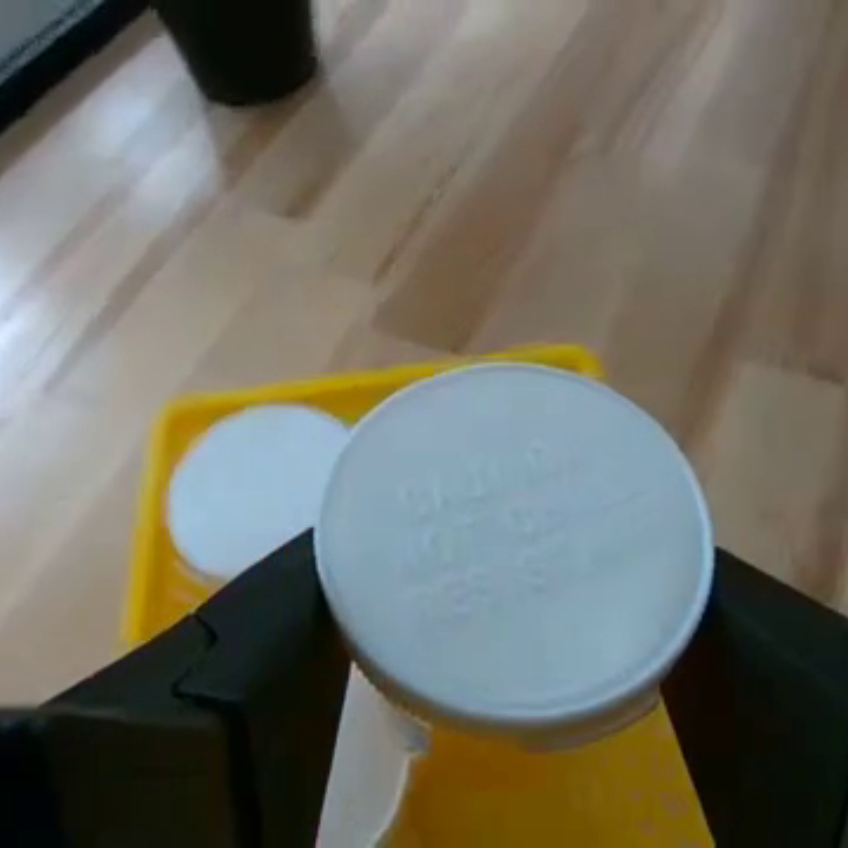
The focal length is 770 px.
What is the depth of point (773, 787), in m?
0.074
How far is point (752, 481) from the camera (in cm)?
22.7
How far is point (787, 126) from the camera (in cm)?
31.7
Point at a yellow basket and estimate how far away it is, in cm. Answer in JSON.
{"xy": [604, 792], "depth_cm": 17.8}
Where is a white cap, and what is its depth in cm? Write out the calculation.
Location: (514, 533)
Edges: (323, 507), (707, 592)
Size in the image = sqrt((707 - 323)^2 + (592 - 507)^2) = 393 px
Actual size ≈ 4.2 cm
Distance = focal length * actual size / size in the image = 770 * 4.2 / 393 = 8.2 cm
